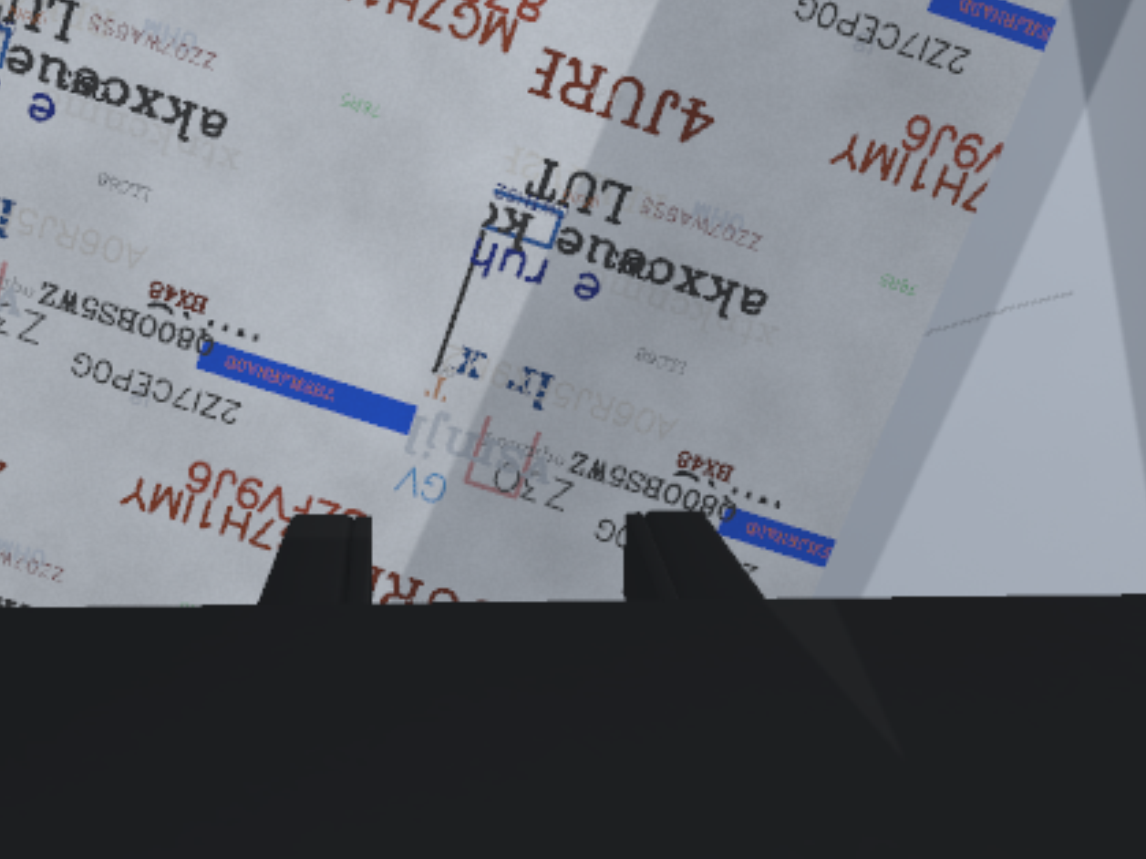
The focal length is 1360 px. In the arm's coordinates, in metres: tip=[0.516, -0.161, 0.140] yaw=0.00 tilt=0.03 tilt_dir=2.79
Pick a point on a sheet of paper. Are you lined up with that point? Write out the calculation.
Sheet of paper: pixel (466, 88)
Spot straight below the gripper: (472, 269)
Offset right in the picture ≈ -0.002 m
Offset up in the picture ≈ 0.038 m
Picture right, in the arm's axes = (cos(yaw), sin(yaw)) = (cos(0.00), sin(0.00)) = (1.000, 0.000)
Picture up, in the arm's axes = (-sin(yaw), cos(yaw)) = (0.000, 1.000)
Move = offset right · picture right + offset up · picture up = -0.002 · (1.000, 0.000) + 0.038 · (0.000, 1.000) = (-0.002, 0.038) m
Goal = tip + move = (0.516, -0.161) + (-0.002, 0.038) = (0.514, -0.123) m
Length of the move = √((-0.002)² + 0.038²) = 0.038 m
Lined up (within 0.02 m)? 0.038 ≥ 0.02, so no
